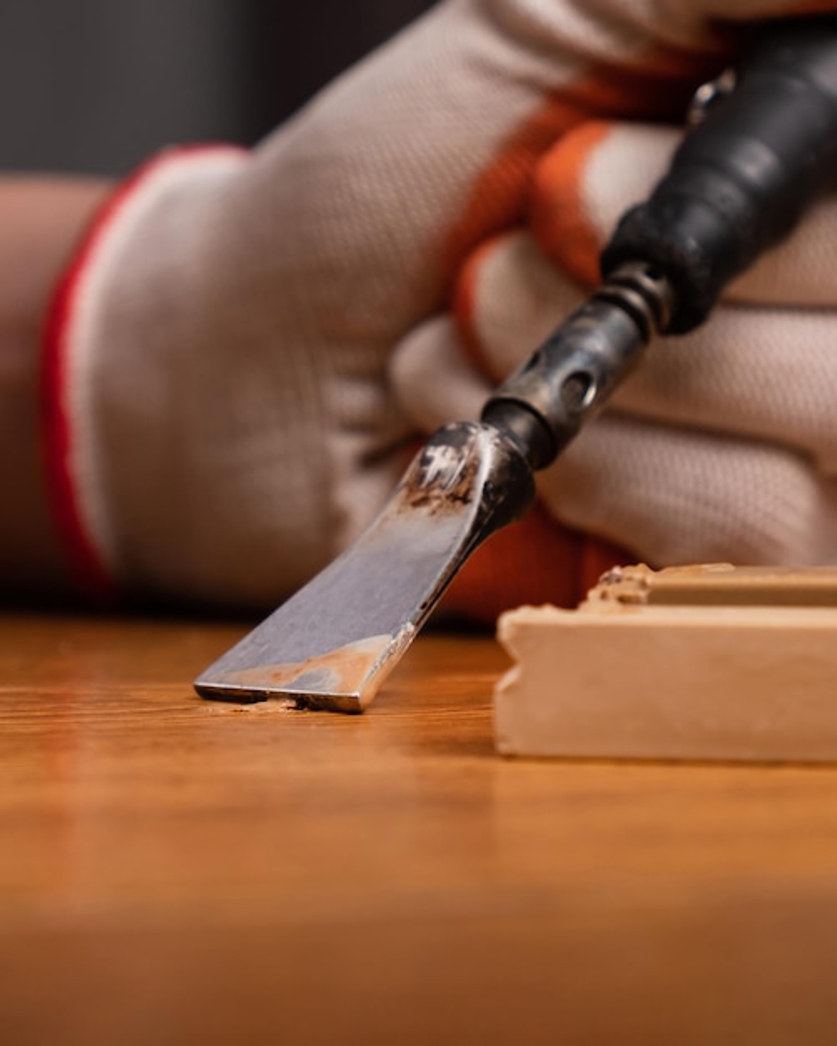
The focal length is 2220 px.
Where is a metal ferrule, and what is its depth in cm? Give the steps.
Position in the image: (582, 363)
Edges: (515, 440), (659, 276)
Apparent span = √((659 − 515)² + (440 − 276)²) = 218 px
True span ≈ 2.6 cm
Distance = focal length × true span ÷ apparent span = 2220 × 2.6 ÷ 218 = 26.5 cm
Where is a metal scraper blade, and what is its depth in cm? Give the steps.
Position in the image: (381, 580)
Edges: (254, 700), (515, 446)
Apparent span = √((515 − 254)² + (700 − 446)²) = 364 px
True span ≈ 4.1 cm
Distance = focal length × true span ÷ apparent span = 2220 × 4.1 ÷ 364 = 25.0 cm
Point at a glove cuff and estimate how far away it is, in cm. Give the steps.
Position in the image: (82, 360)
Edges: (86, 590), (142, 166)
Apparent span = √((142 − 86)² + (590 − 166)²) = 428 px
True span ≈ 7.2 cm
Distance = focal length × true span ÷ apparent span = 2220 × 7.2 ÷ 428 = 37.3 cm
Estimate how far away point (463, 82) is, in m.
0.34
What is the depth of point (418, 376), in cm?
33.5
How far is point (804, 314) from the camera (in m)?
0.31
